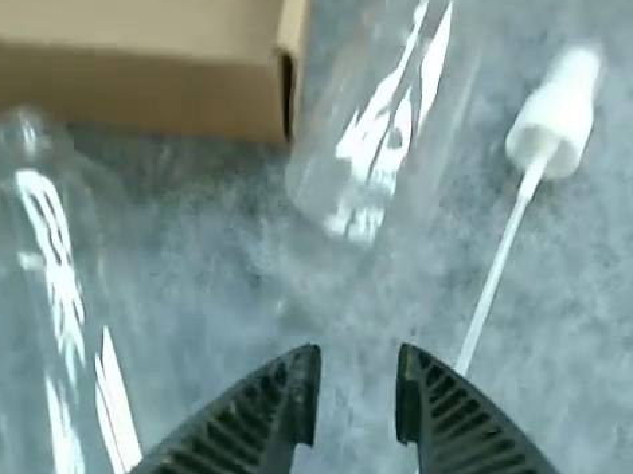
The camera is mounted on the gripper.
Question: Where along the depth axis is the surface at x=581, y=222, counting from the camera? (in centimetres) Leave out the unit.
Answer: 18.2

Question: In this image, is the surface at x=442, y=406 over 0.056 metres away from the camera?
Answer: yes

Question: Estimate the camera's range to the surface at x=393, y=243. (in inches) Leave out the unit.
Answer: 7.0

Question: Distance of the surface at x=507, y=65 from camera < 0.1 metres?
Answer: no

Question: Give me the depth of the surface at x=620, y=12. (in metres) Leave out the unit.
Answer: 0.219

